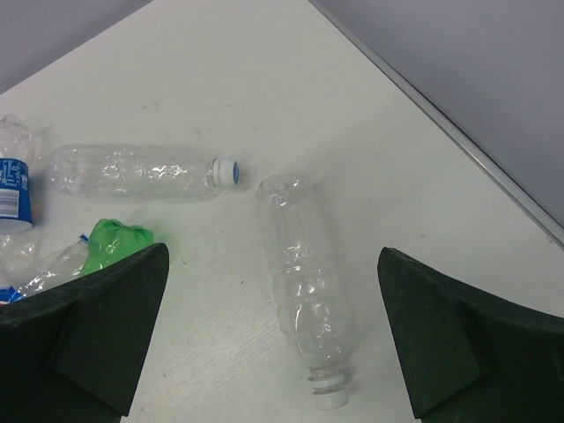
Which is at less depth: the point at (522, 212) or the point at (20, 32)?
the point at (522, 212)
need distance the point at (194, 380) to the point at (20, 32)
50.8 centimeters
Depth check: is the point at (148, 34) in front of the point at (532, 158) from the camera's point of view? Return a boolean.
false
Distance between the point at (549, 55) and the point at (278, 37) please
30.9 centimeters
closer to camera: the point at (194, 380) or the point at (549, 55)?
the point at (549, 55)
